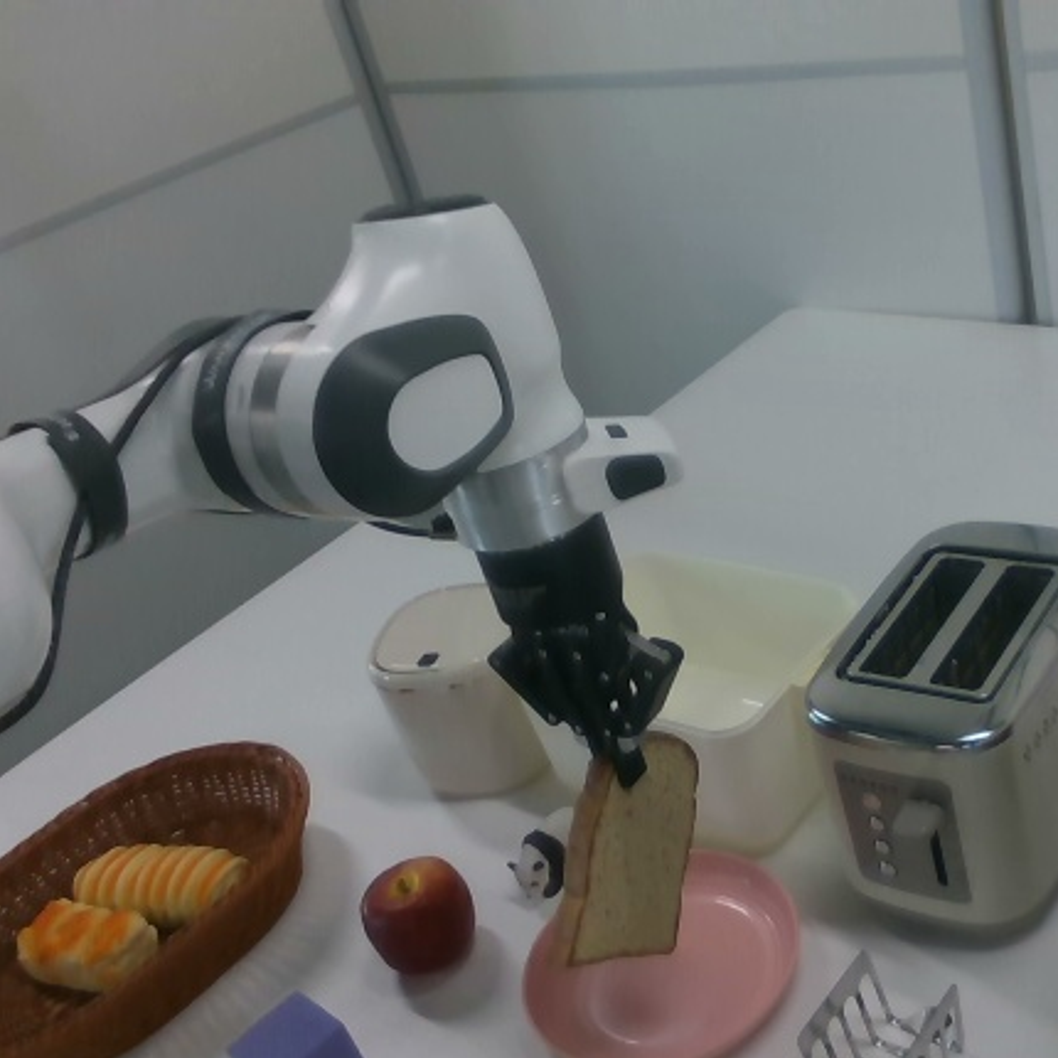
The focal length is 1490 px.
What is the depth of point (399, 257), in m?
0.714
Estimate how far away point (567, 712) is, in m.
0.890
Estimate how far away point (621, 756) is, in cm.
89.5
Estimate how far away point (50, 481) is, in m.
0.669
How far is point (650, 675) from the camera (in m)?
0.835
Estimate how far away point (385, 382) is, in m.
0.677
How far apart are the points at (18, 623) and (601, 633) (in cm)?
35.0
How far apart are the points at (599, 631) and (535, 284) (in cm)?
19.6
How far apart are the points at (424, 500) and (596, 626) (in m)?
0.156
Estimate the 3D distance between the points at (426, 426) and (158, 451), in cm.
14.0
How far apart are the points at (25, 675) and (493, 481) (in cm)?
27.5
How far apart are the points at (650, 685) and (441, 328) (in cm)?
23.9
